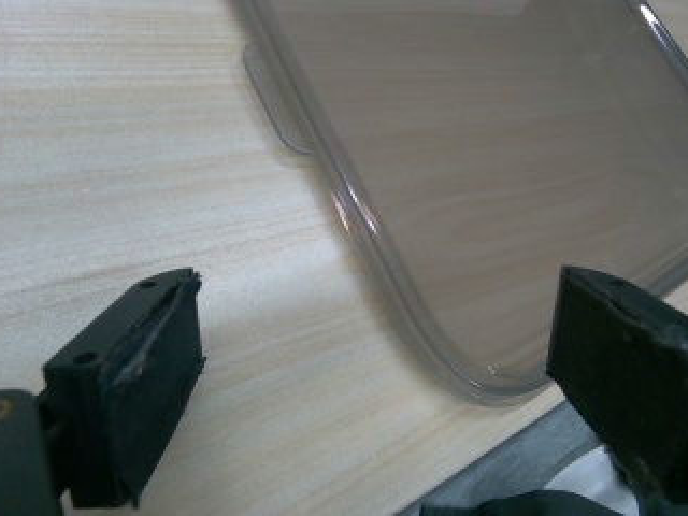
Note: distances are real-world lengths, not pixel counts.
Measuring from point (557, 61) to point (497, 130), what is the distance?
0.284 feet

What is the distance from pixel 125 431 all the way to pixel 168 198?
0.248 ft

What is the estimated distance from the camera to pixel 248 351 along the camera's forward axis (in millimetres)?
121

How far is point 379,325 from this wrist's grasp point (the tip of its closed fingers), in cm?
3.1

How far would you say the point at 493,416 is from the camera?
0.148 metres

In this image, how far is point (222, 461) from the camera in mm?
108

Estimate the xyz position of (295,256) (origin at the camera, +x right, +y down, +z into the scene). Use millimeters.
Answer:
(-14, 0, 137)

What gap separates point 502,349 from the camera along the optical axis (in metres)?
0.159

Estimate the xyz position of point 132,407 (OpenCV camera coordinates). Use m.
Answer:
(-0.031, 0.022, 0.067)

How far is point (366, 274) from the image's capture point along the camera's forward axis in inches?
5.75

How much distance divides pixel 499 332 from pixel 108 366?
0.132m

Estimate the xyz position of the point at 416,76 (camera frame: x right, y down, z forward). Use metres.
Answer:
(0.030, -0.075, 0.194)

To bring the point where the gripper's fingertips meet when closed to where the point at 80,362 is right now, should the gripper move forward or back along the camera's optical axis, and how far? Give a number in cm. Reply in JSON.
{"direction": "back", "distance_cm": 5.3}

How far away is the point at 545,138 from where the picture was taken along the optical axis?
0.719ft

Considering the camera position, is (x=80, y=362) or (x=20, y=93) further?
(x=20, y=93)

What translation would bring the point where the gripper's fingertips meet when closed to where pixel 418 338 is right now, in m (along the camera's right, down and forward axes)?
(0.014, 0.018, 0.032)

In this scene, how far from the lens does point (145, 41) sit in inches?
5.59

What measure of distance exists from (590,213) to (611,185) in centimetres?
3.1

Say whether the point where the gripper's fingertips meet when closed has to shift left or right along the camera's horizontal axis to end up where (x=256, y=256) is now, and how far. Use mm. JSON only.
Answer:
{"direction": "left", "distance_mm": 33}

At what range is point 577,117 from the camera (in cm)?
24.0

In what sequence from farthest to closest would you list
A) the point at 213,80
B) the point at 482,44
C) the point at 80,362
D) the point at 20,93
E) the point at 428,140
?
the point at 482,44, the point at 428,140, the point at 213,80, the point at 20,93, the point at 80,362

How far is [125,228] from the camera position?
0.389ft

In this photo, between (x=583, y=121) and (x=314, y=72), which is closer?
(x=314, y=72)

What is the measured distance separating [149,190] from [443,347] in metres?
0.099

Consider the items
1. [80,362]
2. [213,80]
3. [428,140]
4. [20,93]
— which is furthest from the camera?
[428,140]

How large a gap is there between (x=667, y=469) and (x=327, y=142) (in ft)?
0.415

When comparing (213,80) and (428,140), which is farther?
(428,140)
